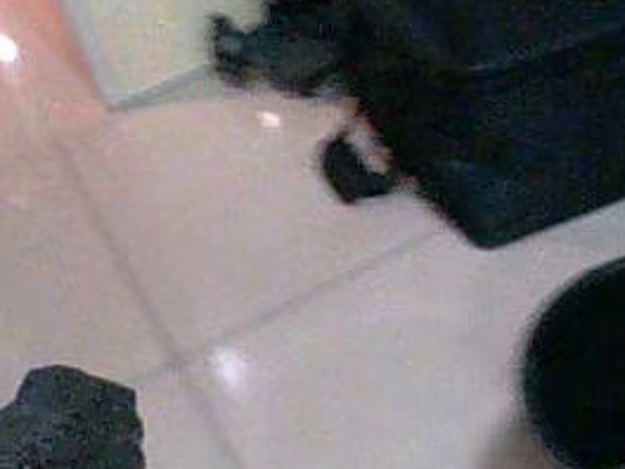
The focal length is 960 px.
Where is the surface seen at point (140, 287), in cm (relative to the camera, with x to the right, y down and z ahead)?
(-20.2, 6.5, 113.4)

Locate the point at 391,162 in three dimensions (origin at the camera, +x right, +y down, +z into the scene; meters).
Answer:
(0.098, -0.087, 1.186)

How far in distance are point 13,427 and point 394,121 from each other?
107.6 cm

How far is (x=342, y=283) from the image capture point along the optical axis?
1.062 metres

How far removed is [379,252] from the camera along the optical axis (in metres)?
1.086

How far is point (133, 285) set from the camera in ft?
3.738

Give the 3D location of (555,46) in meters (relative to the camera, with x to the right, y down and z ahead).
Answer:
(0.234, -0.180, 0.923)

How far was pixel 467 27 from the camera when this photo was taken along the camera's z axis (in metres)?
0.982

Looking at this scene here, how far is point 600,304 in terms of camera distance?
703 millimetres

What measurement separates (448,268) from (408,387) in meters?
0.161

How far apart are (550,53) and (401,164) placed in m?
0.286

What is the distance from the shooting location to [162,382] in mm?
1017

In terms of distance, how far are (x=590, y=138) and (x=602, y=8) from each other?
0.130 metres

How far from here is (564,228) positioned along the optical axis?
1043 millimetres

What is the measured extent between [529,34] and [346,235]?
1.032 feet

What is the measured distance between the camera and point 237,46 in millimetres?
1365

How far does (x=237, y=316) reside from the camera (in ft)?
3.489
